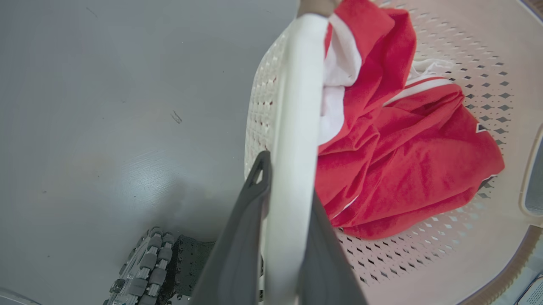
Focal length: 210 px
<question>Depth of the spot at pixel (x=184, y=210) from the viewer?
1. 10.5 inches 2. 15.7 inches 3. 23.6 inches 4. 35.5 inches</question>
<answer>2. 15.7 inches</answer>
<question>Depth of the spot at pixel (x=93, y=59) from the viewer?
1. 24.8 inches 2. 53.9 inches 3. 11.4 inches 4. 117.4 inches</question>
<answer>3. 11.4 inches</answer>
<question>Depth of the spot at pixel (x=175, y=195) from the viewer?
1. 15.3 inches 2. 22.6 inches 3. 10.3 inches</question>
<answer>1. 15.3 inches</answer>
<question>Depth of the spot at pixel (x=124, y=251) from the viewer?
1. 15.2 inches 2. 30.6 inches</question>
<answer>1. 15.2 inches</answer>
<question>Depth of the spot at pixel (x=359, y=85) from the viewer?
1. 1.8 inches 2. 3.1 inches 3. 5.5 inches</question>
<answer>3. 5.5 inches</answer>
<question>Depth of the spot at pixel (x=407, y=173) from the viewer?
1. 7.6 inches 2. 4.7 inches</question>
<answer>1. 7.6 inches</answer>
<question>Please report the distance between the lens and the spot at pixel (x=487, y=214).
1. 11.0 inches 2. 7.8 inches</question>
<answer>2. 7.8 inches</answer>
